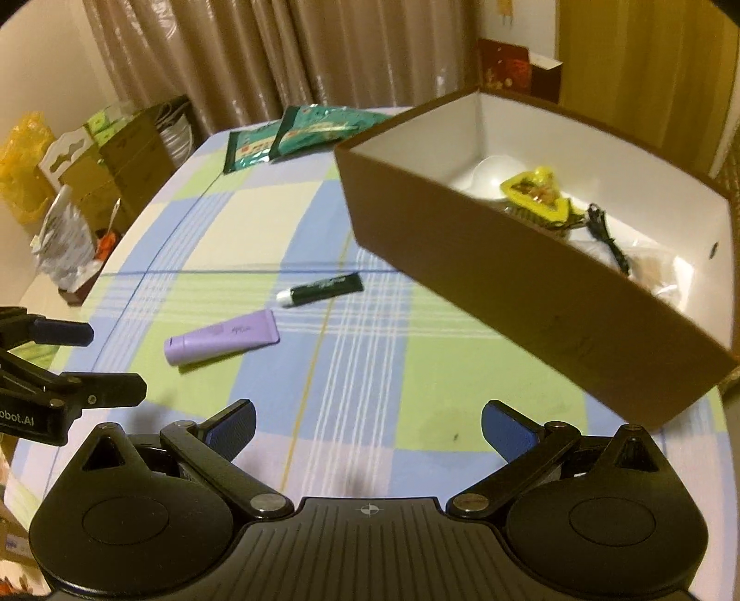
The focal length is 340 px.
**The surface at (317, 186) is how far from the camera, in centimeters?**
About 45 cm

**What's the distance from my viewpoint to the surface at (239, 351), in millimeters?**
About 313 mm

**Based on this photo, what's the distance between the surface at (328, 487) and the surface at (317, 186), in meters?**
About 0.38 m

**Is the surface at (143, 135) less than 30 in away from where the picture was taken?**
No

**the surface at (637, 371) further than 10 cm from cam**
Yes

